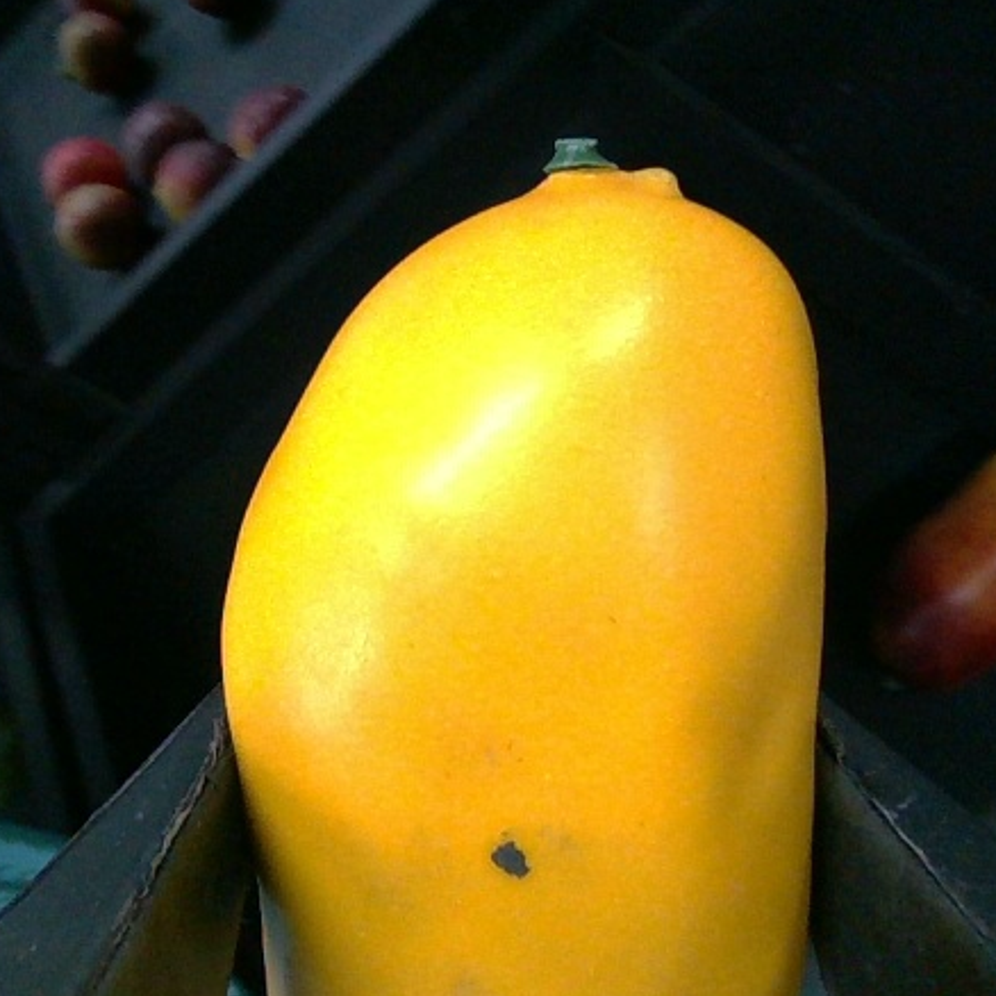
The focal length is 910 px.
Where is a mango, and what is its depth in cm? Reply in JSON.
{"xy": [535, 569], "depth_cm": 7.1}
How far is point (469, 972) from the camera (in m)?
0.074
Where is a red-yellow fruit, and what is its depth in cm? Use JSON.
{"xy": [988, 562], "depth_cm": 40.0}
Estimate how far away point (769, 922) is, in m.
0.077
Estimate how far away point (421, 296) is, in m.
0.084
